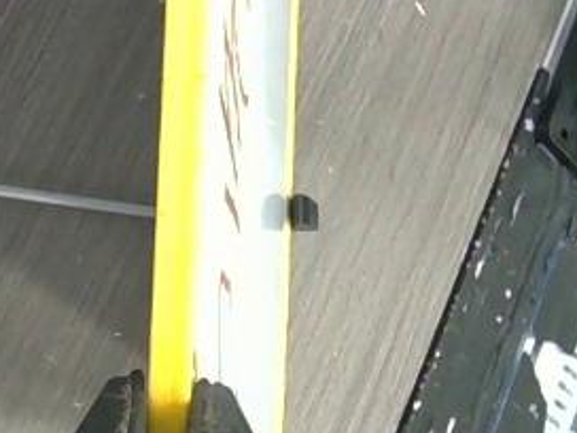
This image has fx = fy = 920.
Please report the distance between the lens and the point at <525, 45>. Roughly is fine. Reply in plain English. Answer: Close to 57 cm.
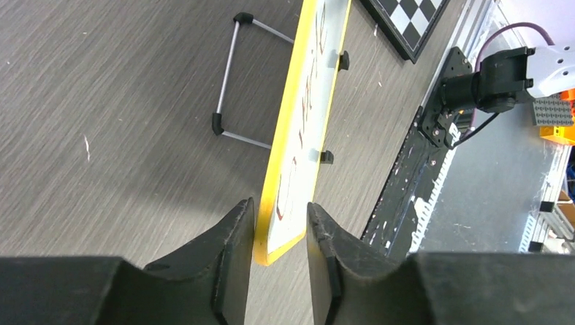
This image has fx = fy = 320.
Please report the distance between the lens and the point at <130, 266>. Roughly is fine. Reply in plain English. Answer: Close to 3 cm.
